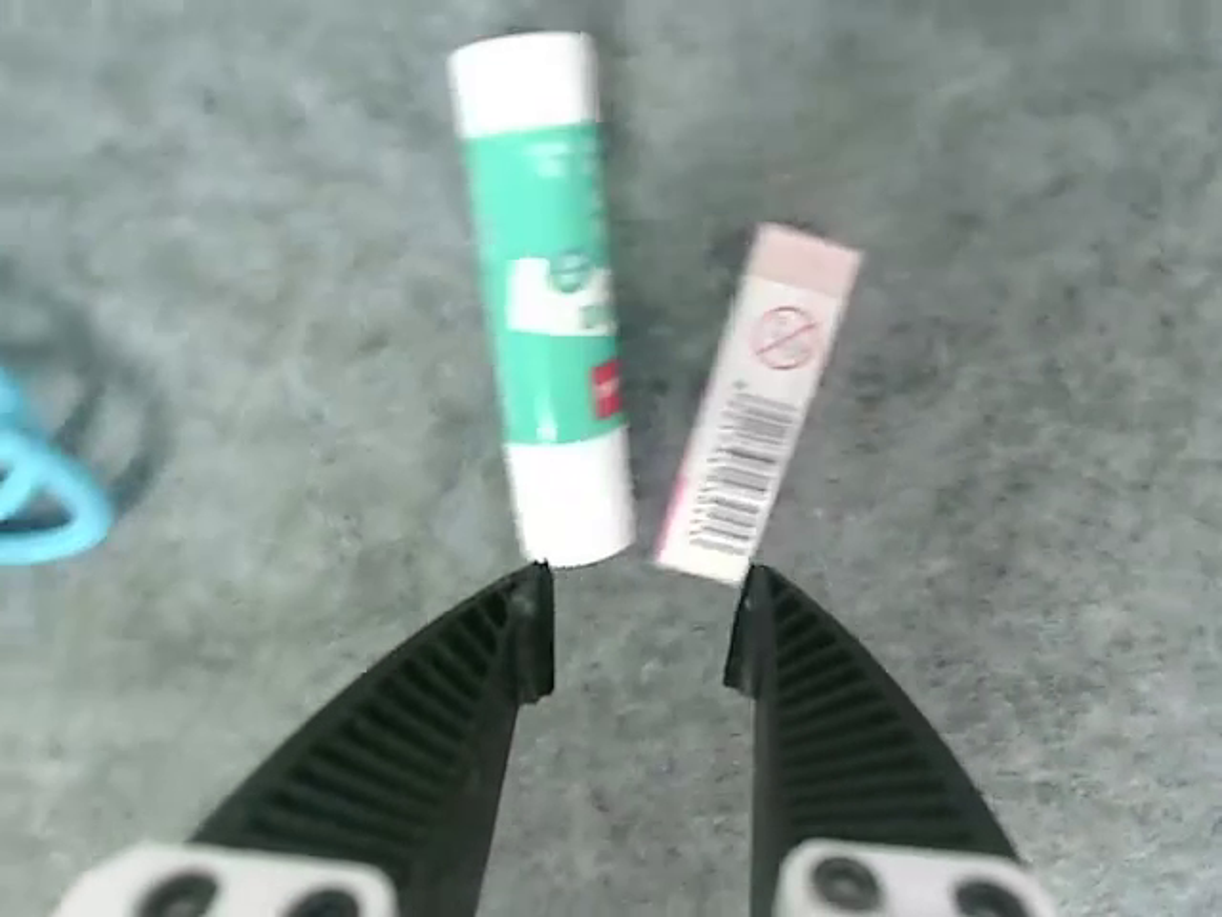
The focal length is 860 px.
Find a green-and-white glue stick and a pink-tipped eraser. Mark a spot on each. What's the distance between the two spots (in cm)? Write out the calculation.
Green-and-white glue stick: at (548, 308), depth ≈ 13.5 cm
Pink-tipped eraser: at (755, 411), depth ≈ 14.7 cm
Gap across the image ≈ 3.8 cm
Depth gap = 14.7 - 13.5 = 1.2 cm
Total distance = sqrt(gap across the image^2 + depth gap^2) = sqrt(3.8^2 + 1.2^2) = 4.0 cm
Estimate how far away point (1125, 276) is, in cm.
15.0
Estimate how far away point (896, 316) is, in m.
0.152
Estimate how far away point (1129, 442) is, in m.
0.159
